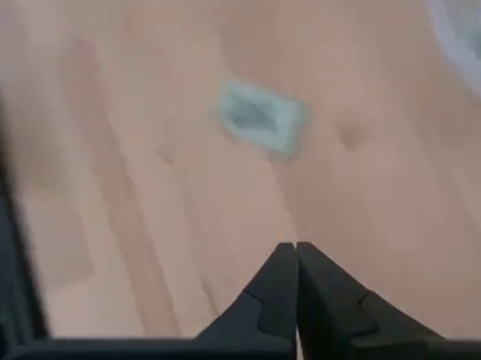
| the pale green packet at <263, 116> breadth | 37 mm |
